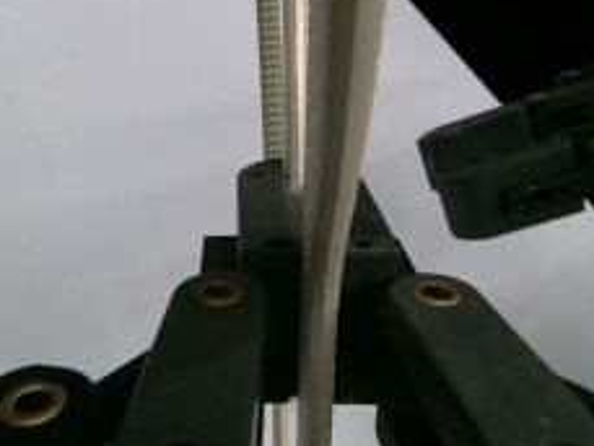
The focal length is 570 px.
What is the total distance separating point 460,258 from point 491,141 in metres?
0.161

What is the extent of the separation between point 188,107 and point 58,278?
0.132 meters

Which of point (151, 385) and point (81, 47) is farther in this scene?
point (81, 47)

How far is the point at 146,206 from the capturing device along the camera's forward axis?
259 mm

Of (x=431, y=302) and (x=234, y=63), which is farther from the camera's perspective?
(x=234, y=63)

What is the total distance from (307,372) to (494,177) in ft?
0.388

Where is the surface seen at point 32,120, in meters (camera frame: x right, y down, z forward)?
(-0.122, -0.047, 0.251)

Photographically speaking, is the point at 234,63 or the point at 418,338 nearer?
the point at 418,338

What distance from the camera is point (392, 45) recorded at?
1.596 feet

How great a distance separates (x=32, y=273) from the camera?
0.213 meters

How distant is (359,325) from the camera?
0.284 feet

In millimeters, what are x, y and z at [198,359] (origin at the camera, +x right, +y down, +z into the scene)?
(-11, 16, 65)

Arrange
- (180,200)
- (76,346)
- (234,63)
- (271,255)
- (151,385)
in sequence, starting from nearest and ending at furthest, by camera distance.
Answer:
(151,385), (271,255), (76,346), (180,200), (234,63)

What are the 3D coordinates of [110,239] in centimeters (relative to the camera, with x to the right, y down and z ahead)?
(-8.1, 0.7, 24.0)

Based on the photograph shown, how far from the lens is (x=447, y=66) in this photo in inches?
20.55

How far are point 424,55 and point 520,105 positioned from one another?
0.313 metres

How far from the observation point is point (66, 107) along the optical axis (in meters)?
0.265

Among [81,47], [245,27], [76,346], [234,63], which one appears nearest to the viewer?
[76,346]

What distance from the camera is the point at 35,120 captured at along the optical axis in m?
0.251

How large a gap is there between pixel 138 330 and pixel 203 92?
15.7 centimetres

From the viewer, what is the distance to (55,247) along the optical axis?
22.4 cm

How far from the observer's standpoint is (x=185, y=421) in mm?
56

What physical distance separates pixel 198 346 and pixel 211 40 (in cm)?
32.1
